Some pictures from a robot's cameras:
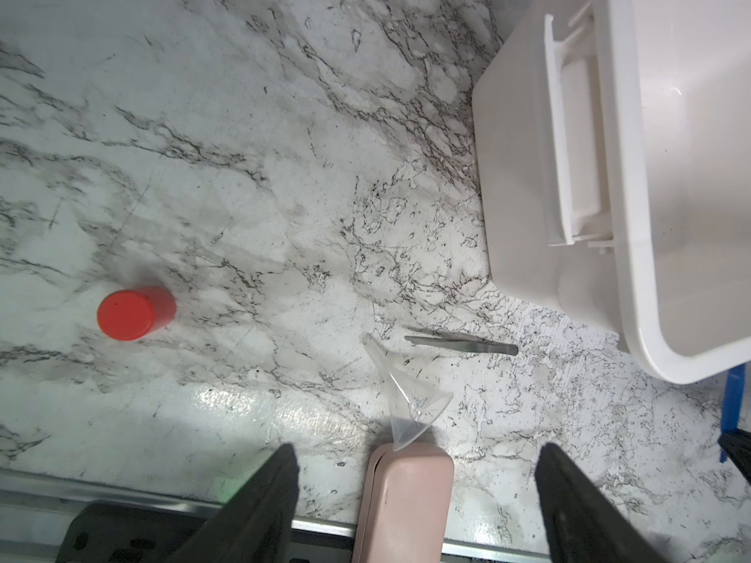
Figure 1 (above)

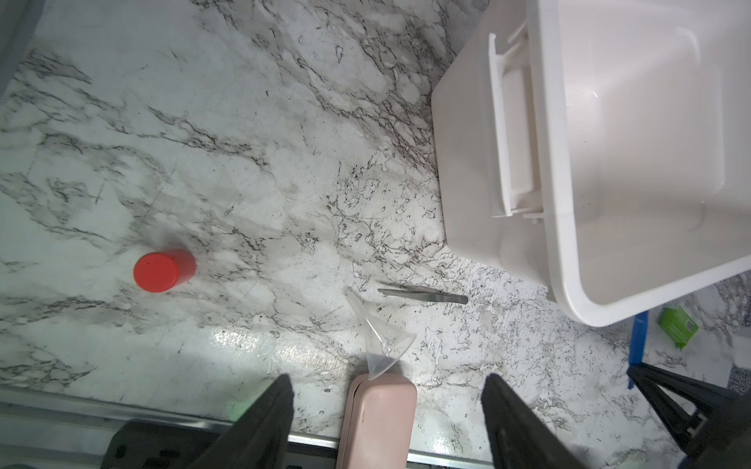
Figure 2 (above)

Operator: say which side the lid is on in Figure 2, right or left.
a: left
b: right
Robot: a
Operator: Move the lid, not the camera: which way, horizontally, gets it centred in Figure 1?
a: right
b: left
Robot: a
